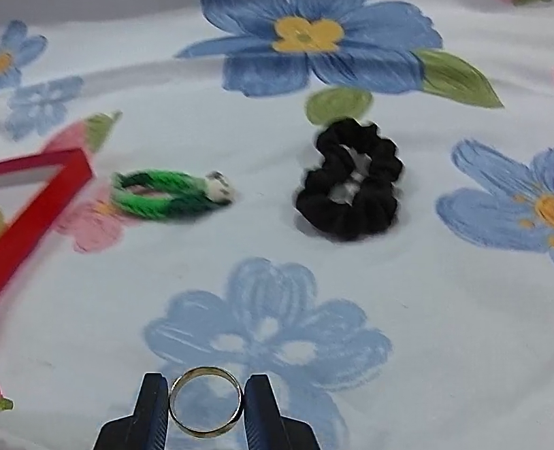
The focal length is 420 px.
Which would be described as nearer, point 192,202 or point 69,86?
point 192,202

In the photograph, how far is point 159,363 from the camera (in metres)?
0.18

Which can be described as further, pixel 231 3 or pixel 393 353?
pixel 231 3

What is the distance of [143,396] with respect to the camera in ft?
0.32

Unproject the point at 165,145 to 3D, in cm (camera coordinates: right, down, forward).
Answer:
(-8.5, -6.4, 31.6)

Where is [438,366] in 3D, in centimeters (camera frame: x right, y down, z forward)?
(7.1, 5.7, 16.2)

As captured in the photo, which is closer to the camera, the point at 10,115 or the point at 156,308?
the point at 156,308

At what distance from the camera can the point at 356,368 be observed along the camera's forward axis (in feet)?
0.55

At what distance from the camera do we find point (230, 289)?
20.6 cm

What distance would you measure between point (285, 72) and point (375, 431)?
32.0 cm

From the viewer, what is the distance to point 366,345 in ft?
0.57

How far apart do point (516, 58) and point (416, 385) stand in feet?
1.24

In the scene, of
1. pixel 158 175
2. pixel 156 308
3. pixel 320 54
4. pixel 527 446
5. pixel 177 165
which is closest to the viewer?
pixel 527 446

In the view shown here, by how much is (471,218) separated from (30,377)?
0.830 ft

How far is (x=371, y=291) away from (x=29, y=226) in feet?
0.73

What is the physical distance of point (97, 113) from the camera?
0.39m

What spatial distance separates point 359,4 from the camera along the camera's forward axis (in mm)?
437

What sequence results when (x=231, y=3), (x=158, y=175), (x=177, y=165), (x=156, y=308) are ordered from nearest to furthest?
(x=156, y=308)
(x=158, y=175)
(x=177, y=165)
(x=231, y=3)

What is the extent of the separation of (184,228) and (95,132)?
0.18 m

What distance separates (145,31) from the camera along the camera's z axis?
0.47m

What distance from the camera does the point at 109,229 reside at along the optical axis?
0.847 feet

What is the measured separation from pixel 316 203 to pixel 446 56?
24.5cm

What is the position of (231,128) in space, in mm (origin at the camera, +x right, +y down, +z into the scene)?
(-33, -75, 317)
